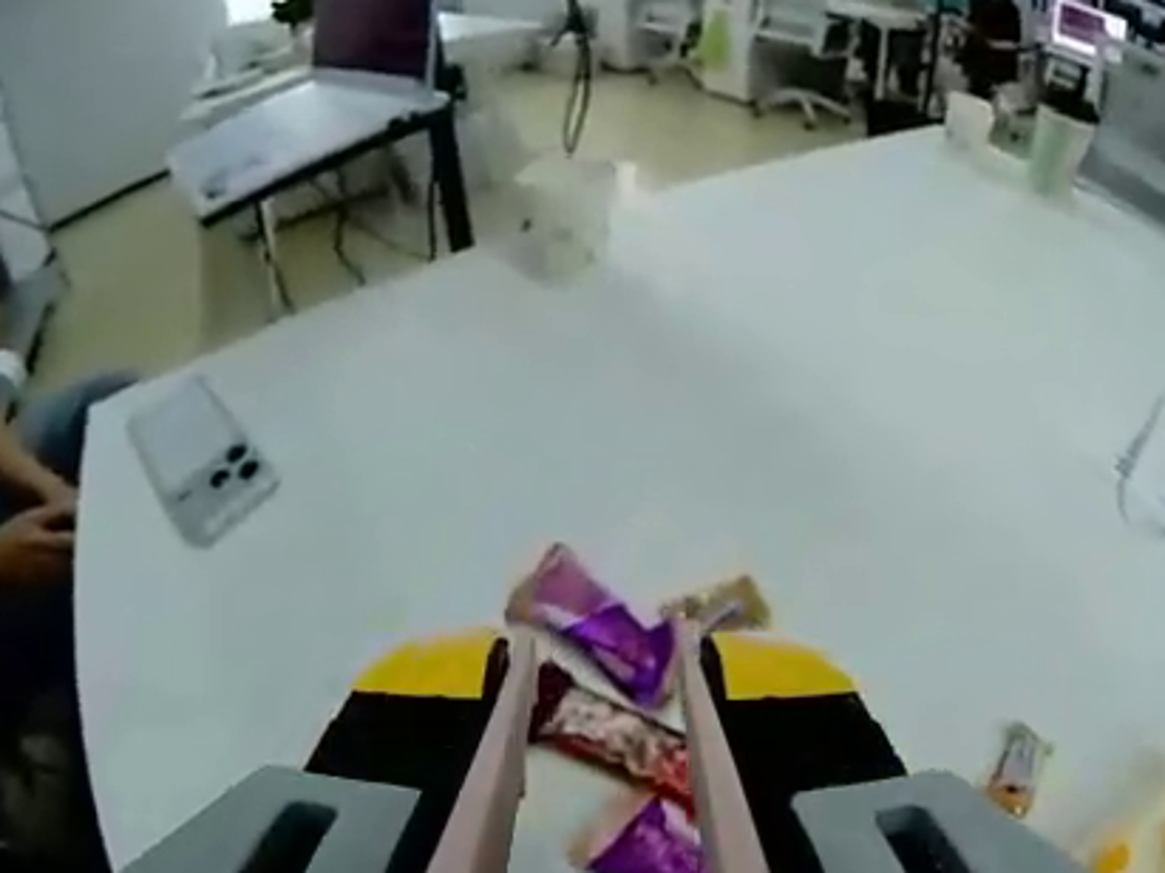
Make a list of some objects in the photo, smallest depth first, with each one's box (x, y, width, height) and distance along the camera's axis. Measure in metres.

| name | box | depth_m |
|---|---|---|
| red candy wrapper | [530, 663, 164, 145] | 0.196 |
| purple candy wrapper | [507, 544, 168, 165] | 0.239 |
| smartphone | [130, 377, 148, 170] | 0.308 |

